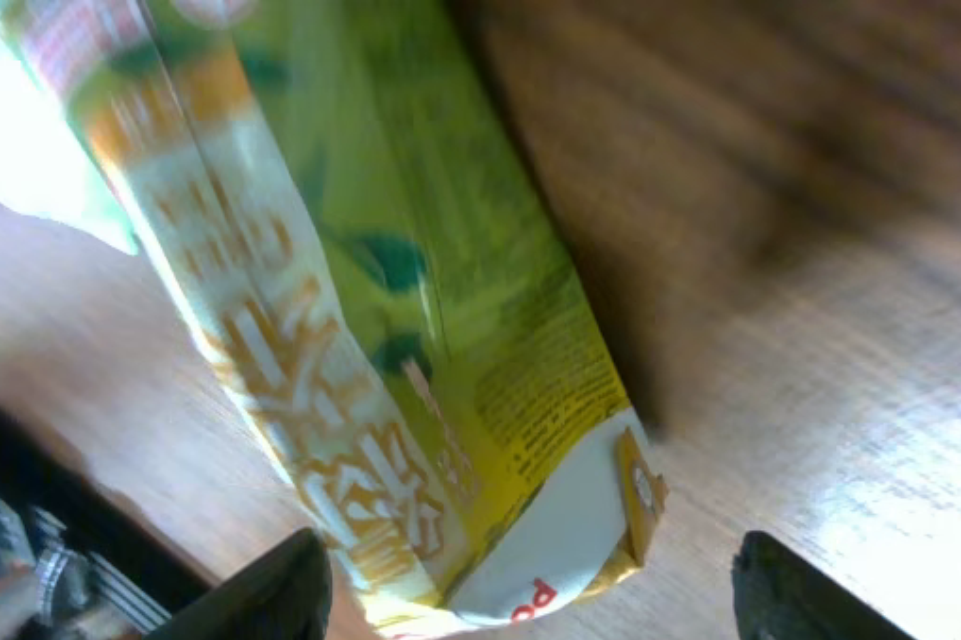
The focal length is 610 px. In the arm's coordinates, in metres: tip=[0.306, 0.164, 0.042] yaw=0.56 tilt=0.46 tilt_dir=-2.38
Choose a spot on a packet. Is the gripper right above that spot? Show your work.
Packet: pixel (289, 131)
Spot straight below the gripper: (576, 483)
Offset right in the picture ≈ -0.038 m
Offset up in the picture ≈ 0.060 m
Picture right, in the arm's axes = (cos(yaw), sin(yaw)) = (cos(0.56), sin(0.56)) = (0.847, 0.531)
Picture up, in the arm's axes = (-sin(yaw), cos(yaw)) = (-0.531, 0.847)
Move = offset right · picture right + offset up · picture up = -0.038 · (0.847, 0.531) + 0.060 · (-0.531, 0.847) = (-0.064, 0.031) m
Goal = tip + move = (0.306, 0.164) + (-0.064, 0.031) = (0.242, 0.195) m
Length of the move = √((-0.064)² + 0.031²) = 0.071 m
Lined up (within 0.02 m)? 0.071 ≥ 0.02, so no
